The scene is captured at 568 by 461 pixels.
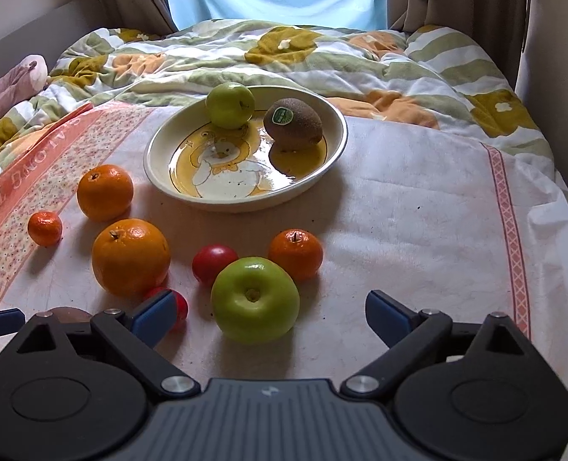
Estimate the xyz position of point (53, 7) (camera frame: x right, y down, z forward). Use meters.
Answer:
(-1.171, -1.142, 0.963)

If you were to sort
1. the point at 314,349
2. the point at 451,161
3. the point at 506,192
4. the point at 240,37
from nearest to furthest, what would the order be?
the point at 314,349, the point at 506,192, the point at 451,161, the point at 240,37

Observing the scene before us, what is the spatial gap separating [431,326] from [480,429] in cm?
4.3

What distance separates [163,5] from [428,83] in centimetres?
140.0

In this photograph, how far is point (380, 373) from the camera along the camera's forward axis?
0.205 ft

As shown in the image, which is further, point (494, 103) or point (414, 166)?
point (494, 103)

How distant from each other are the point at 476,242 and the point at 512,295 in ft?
0.18

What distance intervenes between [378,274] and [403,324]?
0.12 meters

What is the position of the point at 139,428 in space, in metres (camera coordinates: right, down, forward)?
(-0.025, 0.035, 0.043)

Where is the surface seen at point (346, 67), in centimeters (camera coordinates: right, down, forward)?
(17.2, -43.4, 74.7)

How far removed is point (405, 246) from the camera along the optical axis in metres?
0.23

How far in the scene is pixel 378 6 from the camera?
1127mm

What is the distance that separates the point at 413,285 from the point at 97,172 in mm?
289

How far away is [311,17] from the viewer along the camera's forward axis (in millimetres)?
1255

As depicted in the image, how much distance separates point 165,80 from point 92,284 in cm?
83.3

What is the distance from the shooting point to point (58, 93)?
2.778ft

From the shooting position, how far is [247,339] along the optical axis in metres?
0.17

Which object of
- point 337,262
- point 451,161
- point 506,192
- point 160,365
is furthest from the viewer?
point 451,161

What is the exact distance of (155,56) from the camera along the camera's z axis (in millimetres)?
1007

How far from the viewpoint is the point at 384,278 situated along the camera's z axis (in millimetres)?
218

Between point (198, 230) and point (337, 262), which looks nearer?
point (337, 262)

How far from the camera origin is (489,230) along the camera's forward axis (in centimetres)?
23.3

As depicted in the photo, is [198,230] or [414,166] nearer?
[198,230]
